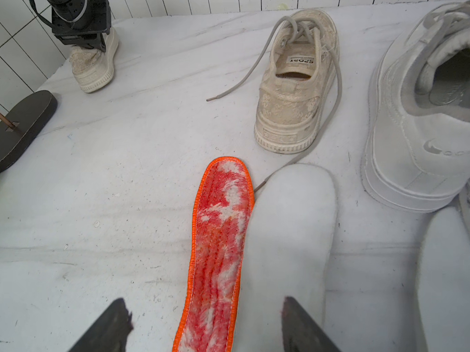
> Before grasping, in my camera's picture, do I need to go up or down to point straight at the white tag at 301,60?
To line up on the white tag at 301,60, the camera view shows the gripper should go up.
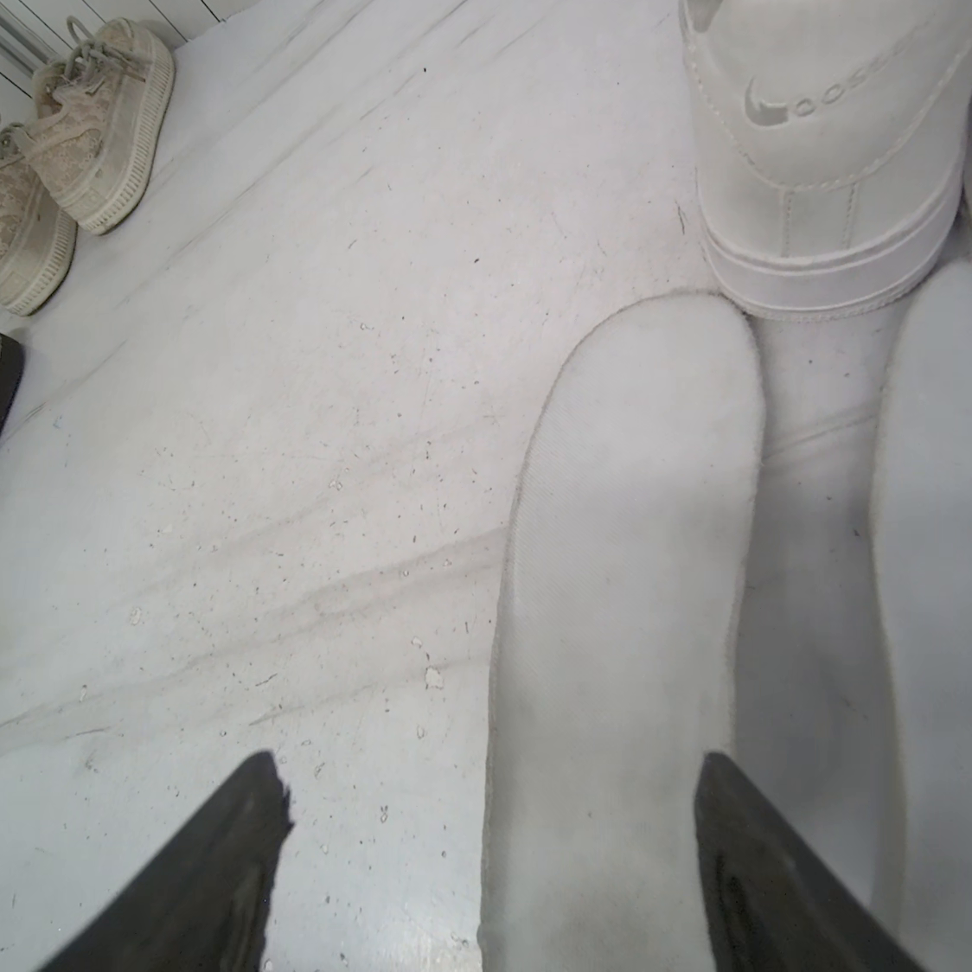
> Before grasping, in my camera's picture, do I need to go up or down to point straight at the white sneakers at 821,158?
To line up on the white sneakers at 821,158, the camera view shows the gripper should go up.
